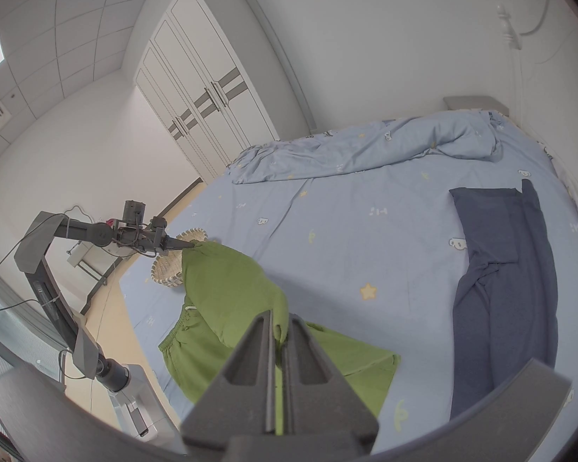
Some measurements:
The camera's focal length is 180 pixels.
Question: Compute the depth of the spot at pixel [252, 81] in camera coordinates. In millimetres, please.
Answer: The depth of the spot at pixel [252, 81] is 1038 mm.

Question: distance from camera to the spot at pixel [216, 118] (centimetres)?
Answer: The camera is separated from the spot at pixel [216, 118] by 141.9 cm.

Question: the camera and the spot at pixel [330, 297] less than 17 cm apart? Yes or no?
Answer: no

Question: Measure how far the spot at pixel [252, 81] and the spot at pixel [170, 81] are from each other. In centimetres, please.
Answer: The distance from the spot at pixel [252, 81] to the spot at pixel [170, 81] is 101.4 cm.

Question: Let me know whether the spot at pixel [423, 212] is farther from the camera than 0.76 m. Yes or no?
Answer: no

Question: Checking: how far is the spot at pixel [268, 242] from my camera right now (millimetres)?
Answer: The spot at pixel [268, 242] is at a depth of 579 mm.

